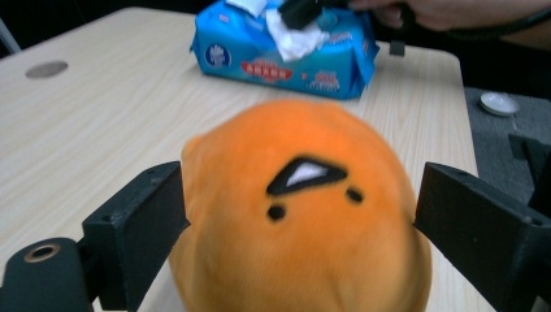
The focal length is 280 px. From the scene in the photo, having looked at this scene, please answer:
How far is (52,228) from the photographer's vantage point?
20.3 cm

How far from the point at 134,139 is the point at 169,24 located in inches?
12.01

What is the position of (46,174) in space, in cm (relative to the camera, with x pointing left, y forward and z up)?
(19.7, 24.0, -1.6)

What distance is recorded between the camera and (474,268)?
74mm

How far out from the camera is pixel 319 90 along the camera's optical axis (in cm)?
31.7

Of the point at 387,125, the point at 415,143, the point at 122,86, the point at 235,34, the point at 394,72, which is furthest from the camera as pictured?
the point at 394,72

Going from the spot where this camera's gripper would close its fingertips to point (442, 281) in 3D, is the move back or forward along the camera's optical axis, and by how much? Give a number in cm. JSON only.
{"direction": "forward", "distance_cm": 6.2}

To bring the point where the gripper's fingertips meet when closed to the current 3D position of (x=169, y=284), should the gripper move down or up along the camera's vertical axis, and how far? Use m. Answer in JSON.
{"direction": "down", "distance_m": 0.072}

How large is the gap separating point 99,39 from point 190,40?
14.4 cm

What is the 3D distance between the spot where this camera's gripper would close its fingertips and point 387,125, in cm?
20.7

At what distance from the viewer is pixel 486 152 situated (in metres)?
1.205

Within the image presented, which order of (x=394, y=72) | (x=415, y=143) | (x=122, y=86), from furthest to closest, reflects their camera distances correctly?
(x=394, y=72)
(x=122, y=86)
(x=415, y=143)

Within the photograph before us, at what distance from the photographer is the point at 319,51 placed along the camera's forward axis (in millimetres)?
290

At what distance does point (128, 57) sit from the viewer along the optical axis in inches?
15.52

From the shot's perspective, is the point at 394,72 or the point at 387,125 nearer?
the point at 387,125

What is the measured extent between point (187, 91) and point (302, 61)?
0.137 metres

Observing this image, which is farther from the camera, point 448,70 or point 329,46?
point 448,70

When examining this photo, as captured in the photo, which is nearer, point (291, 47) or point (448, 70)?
point (291, 47)

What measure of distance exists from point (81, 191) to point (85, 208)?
0.020 metres

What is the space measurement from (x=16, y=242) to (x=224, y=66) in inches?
9.70

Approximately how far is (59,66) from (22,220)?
260 mm

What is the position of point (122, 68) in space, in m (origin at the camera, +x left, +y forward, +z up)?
(0.203, 0.372, 0.117)

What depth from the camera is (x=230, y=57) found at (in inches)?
12.69

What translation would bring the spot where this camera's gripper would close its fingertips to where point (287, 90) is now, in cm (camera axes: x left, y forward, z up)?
(-0.5, 21.9, 8.5)

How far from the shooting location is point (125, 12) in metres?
0.528

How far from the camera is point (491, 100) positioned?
1.394 metres

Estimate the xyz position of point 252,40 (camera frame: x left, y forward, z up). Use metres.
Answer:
(0.025, 0.304, 0.124)
